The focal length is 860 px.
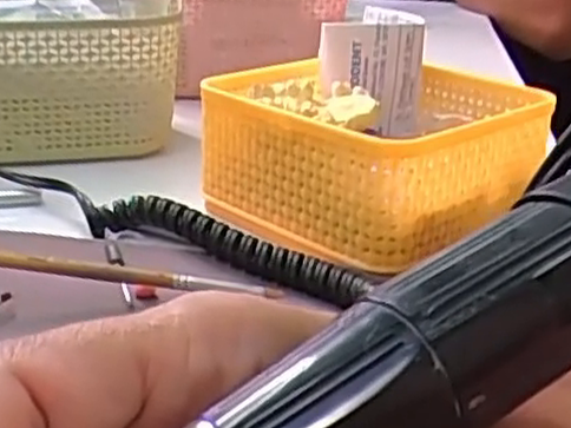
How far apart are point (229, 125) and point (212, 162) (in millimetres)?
27

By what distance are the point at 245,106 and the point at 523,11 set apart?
0.756 metres

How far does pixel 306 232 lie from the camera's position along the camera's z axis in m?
0.385

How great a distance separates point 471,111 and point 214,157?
0.469 ft

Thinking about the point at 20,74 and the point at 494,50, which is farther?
the point at 494,50

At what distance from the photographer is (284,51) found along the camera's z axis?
0.639 metres

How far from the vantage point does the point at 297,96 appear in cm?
42.1

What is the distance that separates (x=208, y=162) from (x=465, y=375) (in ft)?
1.001

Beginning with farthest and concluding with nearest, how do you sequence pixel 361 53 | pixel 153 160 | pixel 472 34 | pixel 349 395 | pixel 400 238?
pixel 472 34 → pixel 153 160 → pixel 361 53 → pixel 400 238 → pixel 349 395

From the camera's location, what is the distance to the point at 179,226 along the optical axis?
37.9 cm

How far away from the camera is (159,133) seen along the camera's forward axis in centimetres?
50.7

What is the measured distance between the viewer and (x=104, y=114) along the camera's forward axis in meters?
0.482

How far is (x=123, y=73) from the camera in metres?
0.475

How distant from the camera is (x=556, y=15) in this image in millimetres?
1044

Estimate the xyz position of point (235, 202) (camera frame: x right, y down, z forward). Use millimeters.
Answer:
(-24, -6, 416)

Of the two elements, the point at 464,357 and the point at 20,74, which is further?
the point at 20,74

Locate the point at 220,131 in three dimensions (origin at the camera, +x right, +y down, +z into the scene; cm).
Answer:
(-3.1, -3.9, 40.6)

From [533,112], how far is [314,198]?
0.111m

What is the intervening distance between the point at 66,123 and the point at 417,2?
834 millimetres

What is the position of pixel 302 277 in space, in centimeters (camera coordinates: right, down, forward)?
(0.7, 2.6, 34.9)

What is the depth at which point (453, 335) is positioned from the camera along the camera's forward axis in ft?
0.424

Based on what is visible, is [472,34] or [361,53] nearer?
[361,53]

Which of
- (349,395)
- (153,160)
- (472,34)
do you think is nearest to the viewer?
(349,395)
